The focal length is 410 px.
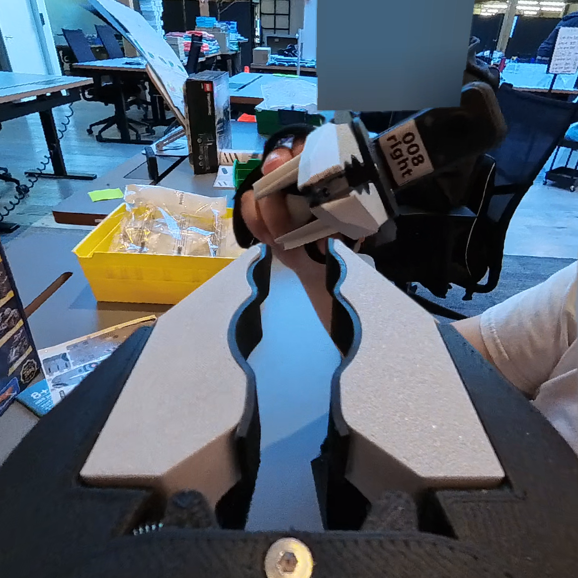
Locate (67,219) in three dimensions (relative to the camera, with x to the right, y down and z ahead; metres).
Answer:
(-0.529, -0.167, 0.982)

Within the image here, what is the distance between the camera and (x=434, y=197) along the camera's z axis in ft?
3.697

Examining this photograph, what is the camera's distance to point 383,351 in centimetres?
8.7

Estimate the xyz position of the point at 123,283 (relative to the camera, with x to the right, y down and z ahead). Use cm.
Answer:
(-27.1, -1.0, 67.3)

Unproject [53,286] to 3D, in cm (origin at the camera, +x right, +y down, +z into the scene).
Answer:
(-42.1, -0.5, 73.8)

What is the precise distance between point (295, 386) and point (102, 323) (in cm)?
33.0

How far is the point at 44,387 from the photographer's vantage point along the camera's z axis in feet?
1.744

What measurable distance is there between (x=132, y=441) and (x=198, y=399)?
0.51 inches

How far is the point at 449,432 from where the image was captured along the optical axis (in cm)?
7.0

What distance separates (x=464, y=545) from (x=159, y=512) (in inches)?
1.77

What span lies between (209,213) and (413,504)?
0.762 meters

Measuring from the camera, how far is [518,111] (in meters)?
1.318

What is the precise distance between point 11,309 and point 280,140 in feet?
1.400

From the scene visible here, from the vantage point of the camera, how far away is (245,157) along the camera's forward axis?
1285 mm

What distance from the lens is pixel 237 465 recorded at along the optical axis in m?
0.074

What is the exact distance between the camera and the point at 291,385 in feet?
1.810

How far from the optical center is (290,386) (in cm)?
54.9
